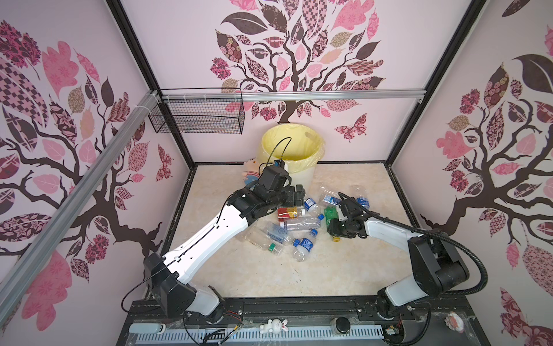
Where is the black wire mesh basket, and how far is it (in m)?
(219, 115), 0.810 m
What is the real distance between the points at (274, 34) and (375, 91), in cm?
50.4
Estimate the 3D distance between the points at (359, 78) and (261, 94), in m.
0.433
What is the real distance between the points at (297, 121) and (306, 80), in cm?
21.4
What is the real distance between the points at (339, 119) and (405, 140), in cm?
38.4
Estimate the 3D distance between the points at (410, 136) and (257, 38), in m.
0.881
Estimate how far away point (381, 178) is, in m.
1.168
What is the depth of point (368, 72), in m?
0.896
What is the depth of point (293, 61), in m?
0.856
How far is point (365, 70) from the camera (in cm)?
88.9
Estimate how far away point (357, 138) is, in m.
1.179
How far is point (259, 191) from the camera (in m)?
0.546
